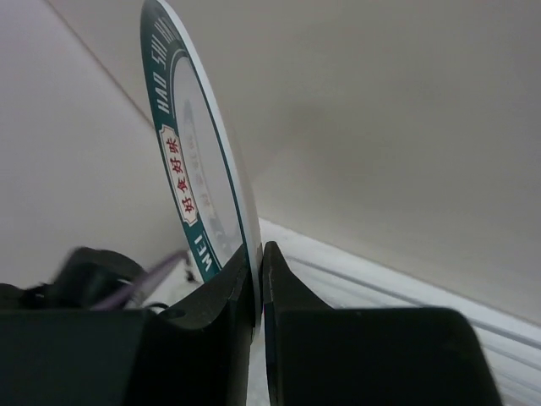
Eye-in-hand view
How far does the camera sit from the teal plate at (199, 169)? (Unit: centimetres) Use a full sentence.
The teal plate at (199, 169) sits 22.6 cm from the camera.
Depth reading at point (469, 54)? (Unit: centimetres) Use a full sentence.
In camera coordinates, point (469, 54) has a depth of 18.5 cm.
How far back from the lens is point (95, 125)? (Unit: centimetres) Use a full sentence.
Relative to the camera, point (95, 125) sits at a depth of 64.9 cm.
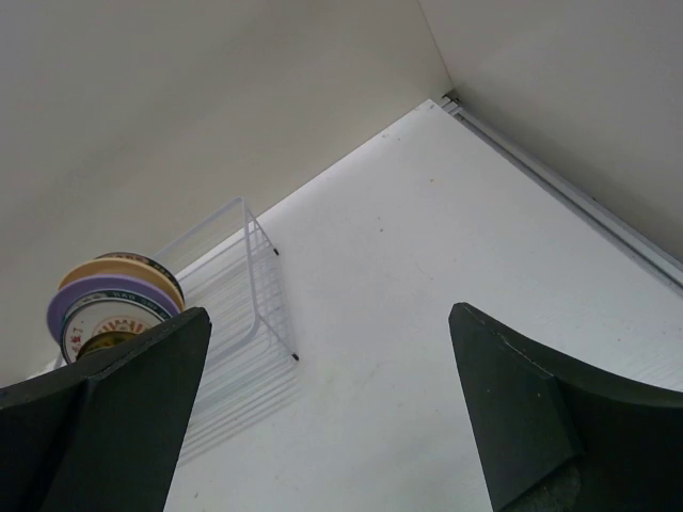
How far does the camera sit from the plates at (108, 304)? (Unit: centimetres) Use a full sentence.
The plates at (108, 304) sits 61.6 cm from the camera.
Depth reading at point (353, 266)? (Unit: centimetres) Use a full sentence.
In camera coordinates, point (353, 266) has a depth of 61.0 cm.
How far back from the lens is point (560, 228)? (Unit: centimetres) Use a full sentence.
Relative to the camera, point (560, 228) sits at a depth of 47.4 cm.
